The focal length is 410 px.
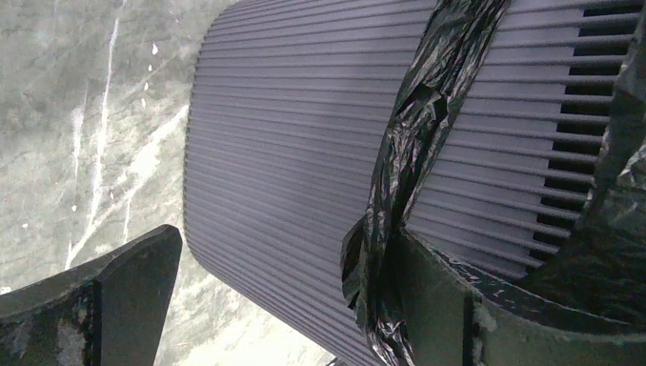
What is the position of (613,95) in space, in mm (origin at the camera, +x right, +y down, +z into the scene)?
(74, -22, 108)

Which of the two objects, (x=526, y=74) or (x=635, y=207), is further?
(x=526, y=74)

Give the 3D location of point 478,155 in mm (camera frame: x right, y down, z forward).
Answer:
(48, -8, 130)

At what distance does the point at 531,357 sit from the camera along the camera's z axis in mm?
62

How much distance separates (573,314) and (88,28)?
0.733 ft

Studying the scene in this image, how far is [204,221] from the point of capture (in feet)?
0.786

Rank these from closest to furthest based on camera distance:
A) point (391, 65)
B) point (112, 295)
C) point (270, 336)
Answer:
point (112, 295)
point (391, 65)
point (270, 336)

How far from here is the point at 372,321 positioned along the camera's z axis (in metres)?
0.135

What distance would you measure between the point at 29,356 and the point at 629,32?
0.497 feet

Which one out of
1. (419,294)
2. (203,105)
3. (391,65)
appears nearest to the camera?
(419,294)

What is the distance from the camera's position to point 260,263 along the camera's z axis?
204mm

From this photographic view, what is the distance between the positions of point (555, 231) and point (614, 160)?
0.023m

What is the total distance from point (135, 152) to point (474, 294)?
0.658 feet

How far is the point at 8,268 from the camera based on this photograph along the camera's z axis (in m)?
0.186

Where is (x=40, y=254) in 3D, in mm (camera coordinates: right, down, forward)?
(-141, 35, 196)

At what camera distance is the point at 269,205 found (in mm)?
198

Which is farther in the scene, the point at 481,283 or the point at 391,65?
the point at 391,65

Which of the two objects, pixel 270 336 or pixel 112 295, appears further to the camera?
pixel 270 336

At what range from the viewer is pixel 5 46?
0.170 metres

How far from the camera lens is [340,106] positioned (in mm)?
173

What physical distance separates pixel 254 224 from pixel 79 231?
94 millimetres

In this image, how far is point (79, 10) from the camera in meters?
0.190

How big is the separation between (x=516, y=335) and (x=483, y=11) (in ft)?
0.326
